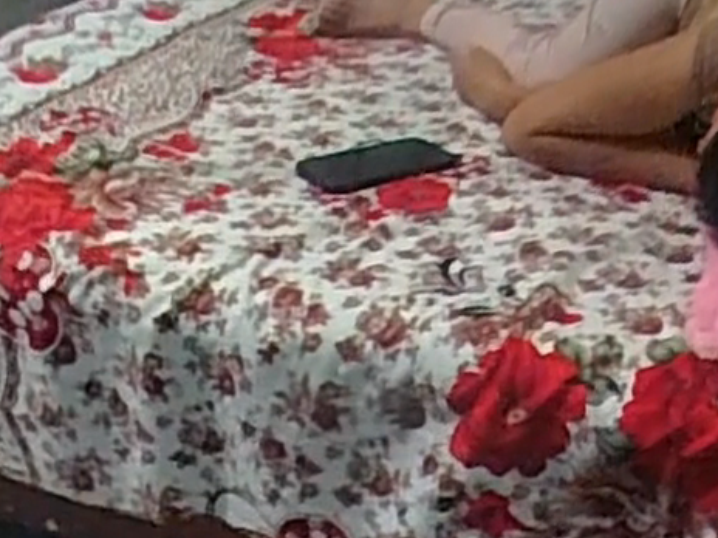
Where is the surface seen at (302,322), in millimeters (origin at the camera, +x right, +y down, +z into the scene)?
(-47, 44, 875)

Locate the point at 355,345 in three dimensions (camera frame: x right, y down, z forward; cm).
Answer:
(-0.3, 6.2, 85.8)

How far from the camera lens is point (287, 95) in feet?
4.35

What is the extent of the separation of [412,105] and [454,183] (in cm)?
24.2

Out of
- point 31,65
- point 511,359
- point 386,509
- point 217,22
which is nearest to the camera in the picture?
point 511,359

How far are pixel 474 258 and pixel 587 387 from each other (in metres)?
0.20

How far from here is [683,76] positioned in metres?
1.18

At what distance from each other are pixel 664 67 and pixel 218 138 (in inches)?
19.40

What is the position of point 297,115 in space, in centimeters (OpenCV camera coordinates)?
(-7.3, -18.2, 126.9)

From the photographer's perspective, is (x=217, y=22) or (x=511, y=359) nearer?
(x=511, y=359)

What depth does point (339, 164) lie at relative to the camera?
3.659 feet

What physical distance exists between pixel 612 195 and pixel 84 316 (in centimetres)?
54.6

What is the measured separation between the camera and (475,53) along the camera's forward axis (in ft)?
4.65

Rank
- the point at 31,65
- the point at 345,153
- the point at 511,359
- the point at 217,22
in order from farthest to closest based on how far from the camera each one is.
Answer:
the point at 217,22, the point at 31,65, the point at 345,153, the point at 511,359

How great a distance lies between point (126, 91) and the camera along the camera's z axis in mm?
1265

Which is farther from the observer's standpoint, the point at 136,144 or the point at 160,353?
the point at 136,144

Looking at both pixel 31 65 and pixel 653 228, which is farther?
pixel 31 65

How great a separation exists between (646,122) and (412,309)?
1.554 ft

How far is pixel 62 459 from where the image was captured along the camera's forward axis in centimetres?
101.6

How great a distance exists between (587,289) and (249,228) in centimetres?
31.6

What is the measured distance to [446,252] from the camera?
95.9cm

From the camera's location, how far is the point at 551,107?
1.20 metres

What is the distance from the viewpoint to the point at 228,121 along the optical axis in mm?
1226
